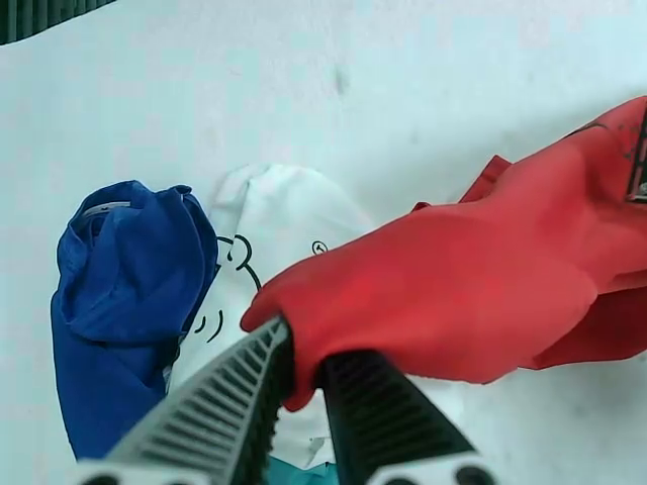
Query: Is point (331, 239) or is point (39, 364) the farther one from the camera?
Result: point (39, 364)
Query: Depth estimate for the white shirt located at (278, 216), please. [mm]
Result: 303
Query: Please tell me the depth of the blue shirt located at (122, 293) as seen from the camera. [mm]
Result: 327
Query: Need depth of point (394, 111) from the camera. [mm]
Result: 338
